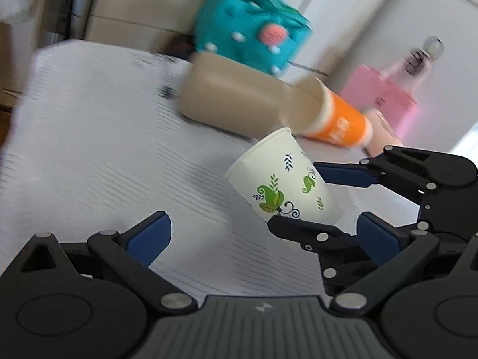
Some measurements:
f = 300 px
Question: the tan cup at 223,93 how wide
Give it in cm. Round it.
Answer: Just about 7 cm.

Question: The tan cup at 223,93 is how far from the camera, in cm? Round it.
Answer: I'd estimate 29 cm.

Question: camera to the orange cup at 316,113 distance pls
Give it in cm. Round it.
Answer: About 38 cm.

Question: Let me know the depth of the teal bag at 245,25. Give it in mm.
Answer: It's about 745 mm away.

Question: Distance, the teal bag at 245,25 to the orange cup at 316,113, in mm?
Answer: About 472 mm apart.

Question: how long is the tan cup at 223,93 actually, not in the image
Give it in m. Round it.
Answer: About 0.10 m.

